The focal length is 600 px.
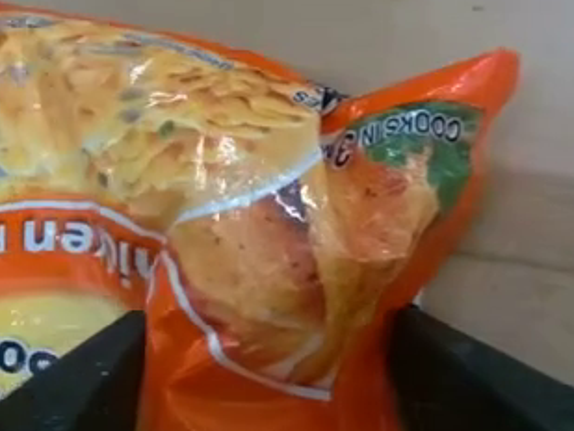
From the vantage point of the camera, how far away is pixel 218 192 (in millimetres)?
95

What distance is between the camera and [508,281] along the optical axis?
4.34 inches

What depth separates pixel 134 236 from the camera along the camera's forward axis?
99 millimetres

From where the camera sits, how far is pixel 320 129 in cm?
10.1

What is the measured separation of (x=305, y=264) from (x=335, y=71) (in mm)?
60

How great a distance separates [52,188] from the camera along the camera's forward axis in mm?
107

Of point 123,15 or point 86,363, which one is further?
point 123,15

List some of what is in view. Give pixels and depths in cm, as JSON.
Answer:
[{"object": "orange packet", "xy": [179, 262], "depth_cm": 9.3}]

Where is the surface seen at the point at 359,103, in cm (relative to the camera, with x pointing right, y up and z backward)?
(1.2, 1.9, -10.5)

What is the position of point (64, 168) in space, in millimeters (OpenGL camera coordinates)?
(-41, 9, -107)

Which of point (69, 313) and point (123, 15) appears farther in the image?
point (123, 15)

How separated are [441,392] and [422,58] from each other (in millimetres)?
69

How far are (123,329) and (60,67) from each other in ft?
0.179

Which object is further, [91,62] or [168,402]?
[91,62]

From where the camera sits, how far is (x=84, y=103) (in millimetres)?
109

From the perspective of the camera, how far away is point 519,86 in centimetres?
11.8

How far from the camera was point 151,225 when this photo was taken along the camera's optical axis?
97mm

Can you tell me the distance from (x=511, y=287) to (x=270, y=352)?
1.85 inches
